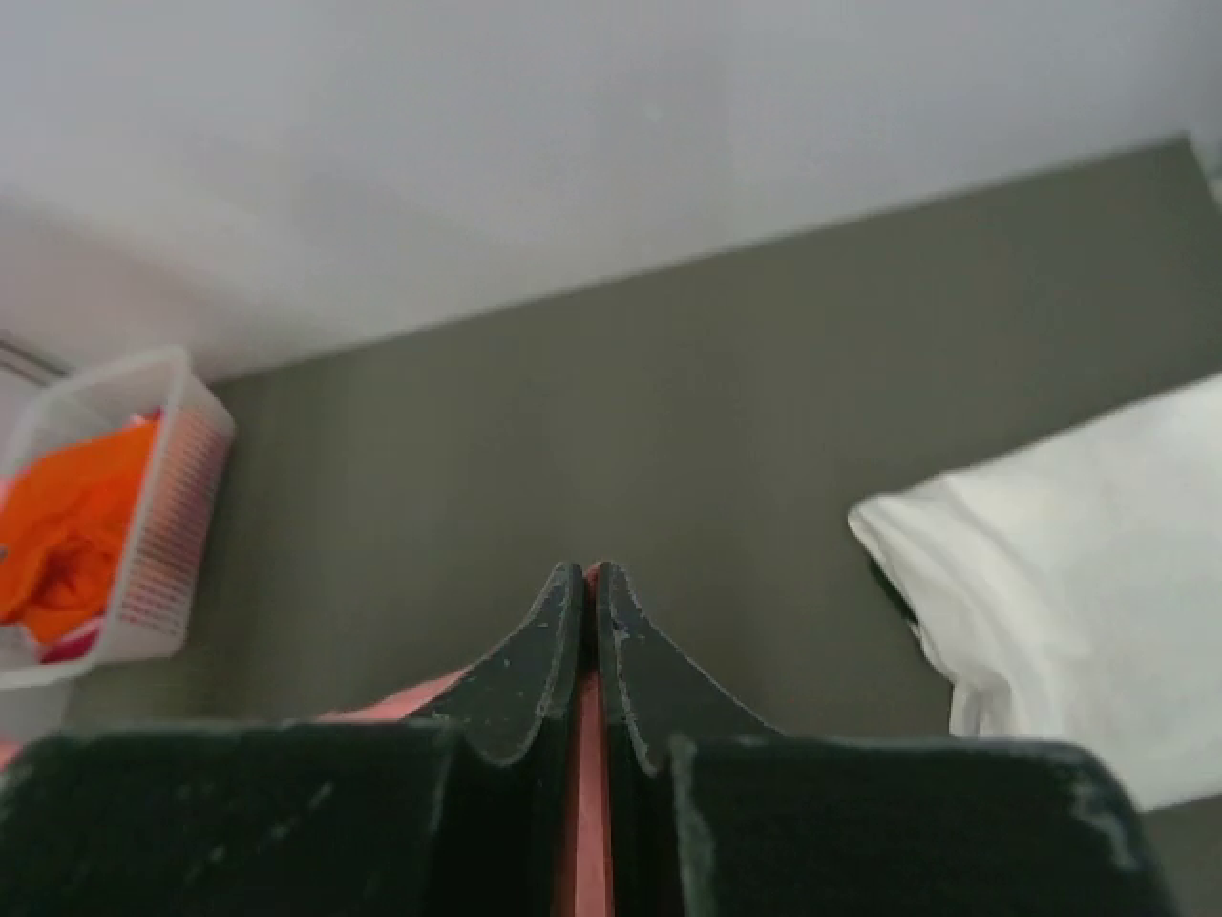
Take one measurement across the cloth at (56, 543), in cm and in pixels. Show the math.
Real size ≈ 20.6 cm
Opposite edges: (31, 634), (86, 442)
Size in pixels = √((86 - 31)² + (634 - 442)²) = 200 px
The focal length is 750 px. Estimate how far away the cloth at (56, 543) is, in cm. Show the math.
Distance from the camera = focal length × real size / size in pixels = 750 × 20.6 / 200 = 77.3 cm
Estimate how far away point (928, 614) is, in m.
0.464
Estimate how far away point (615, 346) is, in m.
0.703
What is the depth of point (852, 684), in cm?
50.6
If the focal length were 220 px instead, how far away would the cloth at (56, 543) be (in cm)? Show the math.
Distance from the camera = focal length × real size / size in pixels = 220 × 20.6 / 200 = 22.7 cm
